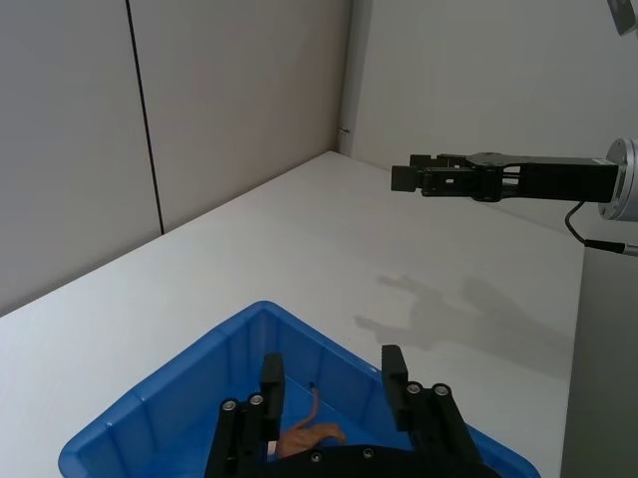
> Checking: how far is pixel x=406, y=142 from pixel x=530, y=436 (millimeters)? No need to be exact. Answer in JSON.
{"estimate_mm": 517}
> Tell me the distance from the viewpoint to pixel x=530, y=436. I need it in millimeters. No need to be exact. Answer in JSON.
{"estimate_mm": 340}
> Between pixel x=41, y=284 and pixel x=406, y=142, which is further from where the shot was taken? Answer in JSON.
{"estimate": "pixel x=406, y=142"}
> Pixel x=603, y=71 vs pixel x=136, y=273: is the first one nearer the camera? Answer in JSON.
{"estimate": false}
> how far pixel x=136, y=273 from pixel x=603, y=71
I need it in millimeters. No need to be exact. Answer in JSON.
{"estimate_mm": 666}
